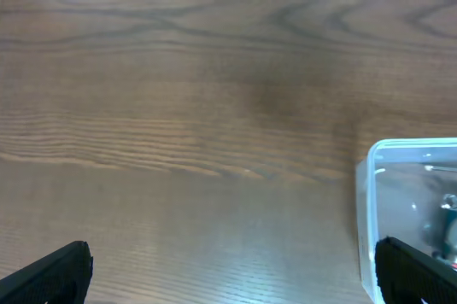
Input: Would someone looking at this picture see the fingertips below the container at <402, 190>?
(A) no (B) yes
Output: (B) yes
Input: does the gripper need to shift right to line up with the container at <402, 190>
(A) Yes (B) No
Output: (A) Yes
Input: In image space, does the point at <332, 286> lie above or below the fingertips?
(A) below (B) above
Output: (A) below
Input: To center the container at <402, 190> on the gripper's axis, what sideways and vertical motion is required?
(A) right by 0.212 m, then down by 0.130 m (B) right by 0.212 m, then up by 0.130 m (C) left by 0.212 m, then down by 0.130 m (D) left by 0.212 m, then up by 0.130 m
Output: (A) right by 0.212 m, then down by 0.130 m
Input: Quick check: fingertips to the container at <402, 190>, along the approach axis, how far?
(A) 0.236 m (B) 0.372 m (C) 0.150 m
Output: (A) 0.236 m
